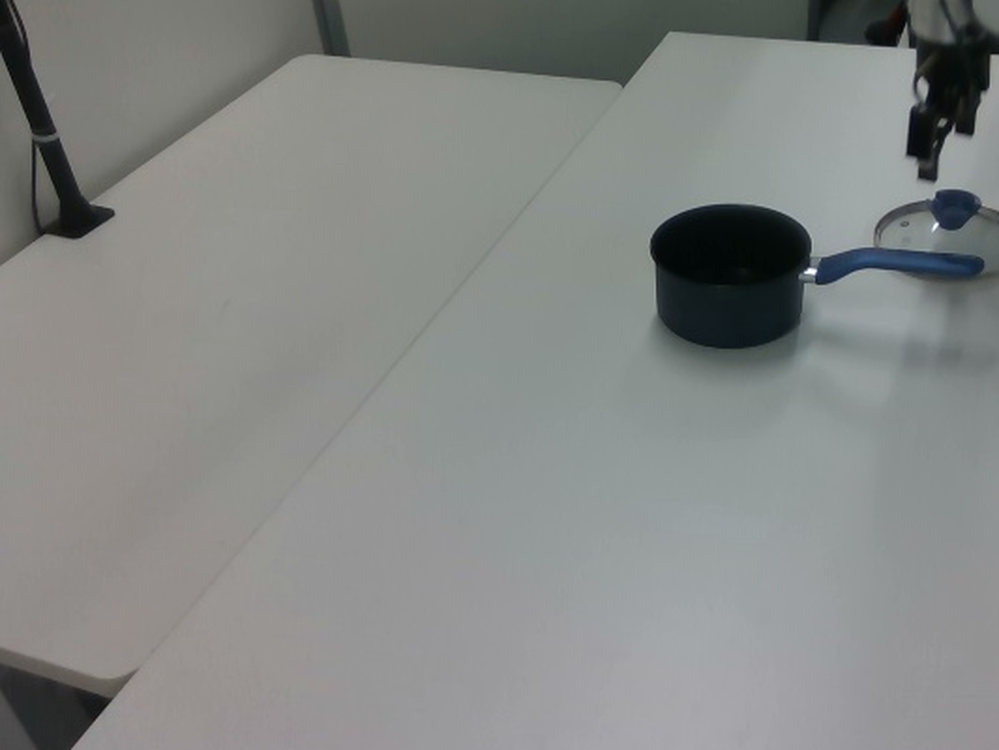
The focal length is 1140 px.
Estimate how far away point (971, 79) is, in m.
1.183
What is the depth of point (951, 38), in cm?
114.2
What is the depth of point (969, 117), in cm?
129.4
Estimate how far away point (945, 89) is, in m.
1.191
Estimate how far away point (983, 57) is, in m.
1.174
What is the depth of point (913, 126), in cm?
120.5
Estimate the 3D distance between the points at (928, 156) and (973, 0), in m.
0.230
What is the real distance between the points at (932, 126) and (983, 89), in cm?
13.6
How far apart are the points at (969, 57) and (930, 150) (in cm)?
10.3
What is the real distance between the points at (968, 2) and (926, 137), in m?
0.204
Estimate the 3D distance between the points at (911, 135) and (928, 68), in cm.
7.1
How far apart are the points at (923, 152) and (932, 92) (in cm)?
6.3
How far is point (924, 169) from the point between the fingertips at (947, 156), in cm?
6.0
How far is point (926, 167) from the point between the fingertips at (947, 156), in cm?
6.1
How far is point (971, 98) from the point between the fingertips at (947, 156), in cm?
7.2
